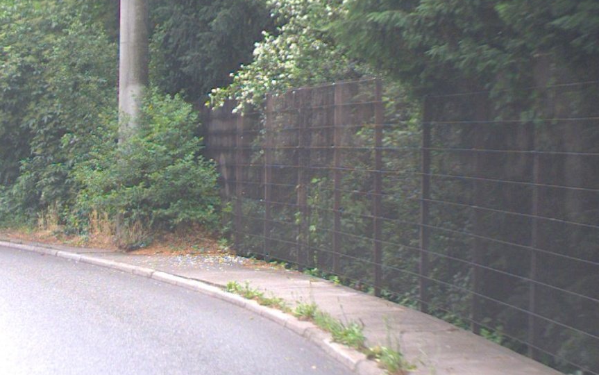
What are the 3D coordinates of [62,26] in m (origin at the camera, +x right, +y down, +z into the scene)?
(-3.49, -2.37, 34.93)

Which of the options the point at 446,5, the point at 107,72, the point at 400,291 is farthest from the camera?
the point at 107,72

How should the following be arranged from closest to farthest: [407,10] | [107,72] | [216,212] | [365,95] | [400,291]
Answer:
1. [407,10]
2. [400,291]
3. [365,95]
4. [216,212]
5. [107,72]

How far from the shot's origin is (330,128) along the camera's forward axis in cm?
2418

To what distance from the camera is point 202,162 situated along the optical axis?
96.6ft

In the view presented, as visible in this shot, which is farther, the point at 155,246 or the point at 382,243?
the point at 155,246

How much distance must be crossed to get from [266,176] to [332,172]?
408 cm

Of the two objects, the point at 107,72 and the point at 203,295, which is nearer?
the point at 203,295

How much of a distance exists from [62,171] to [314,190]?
9.75 metres

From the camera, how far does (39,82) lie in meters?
34.4

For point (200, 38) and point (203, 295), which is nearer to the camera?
point (203, 295)

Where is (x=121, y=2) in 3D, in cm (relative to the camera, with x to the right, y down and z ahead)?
(-260, -269, 3474)

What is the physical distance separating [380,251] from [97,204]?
886 cm

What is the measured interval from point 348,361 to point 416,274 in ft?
12.5

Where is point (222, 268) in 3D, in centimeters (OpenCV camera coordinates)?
(-82, 86, 2532)

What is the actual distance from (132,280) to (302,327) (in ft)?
21.0

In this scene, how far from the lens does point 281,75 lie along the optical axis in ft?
89.9

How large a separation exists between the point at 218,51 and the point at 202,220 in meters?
2.63

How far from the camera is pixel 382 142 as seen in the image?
21.4 metres

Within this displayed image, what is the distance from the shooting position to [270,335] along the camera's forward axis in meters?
18.6

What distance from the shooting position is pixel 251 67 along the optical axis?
30.8 meters

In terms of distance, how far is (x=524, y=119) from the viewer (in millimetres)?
16095

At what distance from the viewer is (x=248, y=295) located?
861 inches
